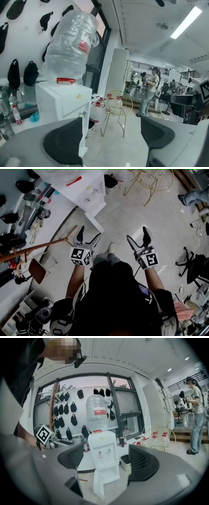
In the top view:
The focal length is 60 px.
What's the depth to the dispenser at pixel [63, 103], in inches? 9.6 in
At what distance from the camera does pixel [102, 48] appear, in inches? 69.1 in
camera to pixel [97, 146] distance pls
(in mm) 668 mm
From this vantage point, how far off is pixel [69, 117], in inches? 11.9 in
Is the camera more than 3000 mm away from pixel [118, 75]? no
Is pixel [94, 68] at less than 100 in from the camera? yes
